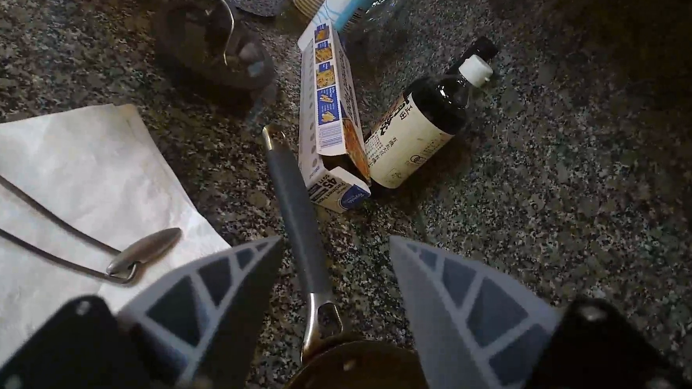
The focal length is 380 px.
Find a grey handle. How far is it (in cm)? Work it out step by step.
Pixel: (283, 167)
Opposite edges: (273, 125), (320, 294)
Apparent size = sqrt((320 - 273)^2 + (294 - 125)^2) = 175 px
Actual size ≈ 14.7 cm
Depth = focal length * actual size / apparent size = 380 * 14.7 / 175 = 31.9 cm
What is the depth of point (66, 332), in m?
0.061
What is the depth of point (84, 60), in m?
0.346
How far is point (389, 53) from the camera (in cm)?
74.6
